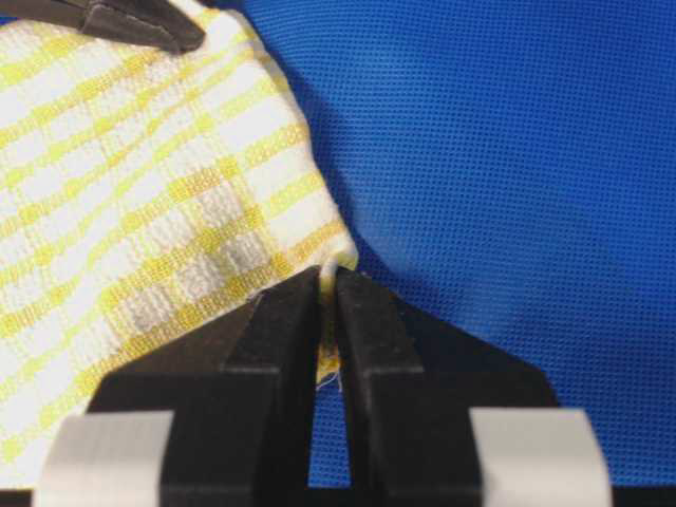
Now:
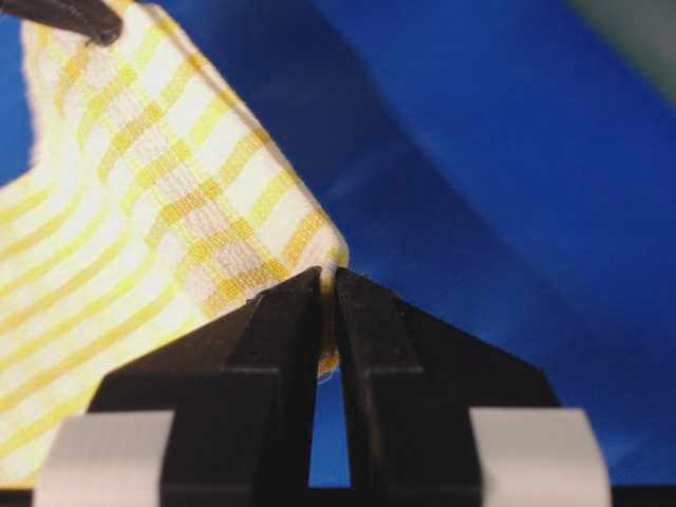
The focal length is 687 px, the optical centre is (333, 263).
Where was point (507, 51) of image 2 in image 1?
out of view
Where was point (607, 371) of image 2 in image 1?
[639, 357]
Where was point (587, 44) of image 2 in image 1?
out of view
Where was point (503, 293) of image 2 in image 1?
[494, 253]
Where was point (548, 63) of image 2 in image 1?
out of view
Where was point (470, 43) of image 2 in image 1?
out of view
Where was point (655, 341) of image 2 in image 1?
out of view
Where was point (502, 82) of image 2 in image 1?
out of view
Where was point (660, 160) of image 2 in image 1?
out of view
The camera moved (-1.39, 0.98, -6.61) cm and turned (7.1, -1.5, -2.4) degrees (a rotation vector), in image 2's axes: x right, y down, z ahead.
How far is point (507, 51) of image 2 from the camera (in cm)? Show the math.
Same point in image 1: out of view, so can't triangulate
Depth by eye ~ 25.8 cm
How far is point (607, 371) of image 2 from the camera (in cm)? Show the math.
Same point in image 1: (639, 357)
Lens distortion: small
Without the rotation = (639, 357) rotated by (-7.1, 1.5, 2.4) degrees = (663, 461)
Disparity in y = 461 - 371 = 90 px
Pixels from centre = 461 - 263 = 198 px
Depth = (focal length * move down - pixels from centre * move ahead) / disparity = (687 * 0.98 - 198 * (-6.61)) / 90 = (673.26 - (-1308.78)) / 90 = 1982.04 / 90 = 22.0 cm
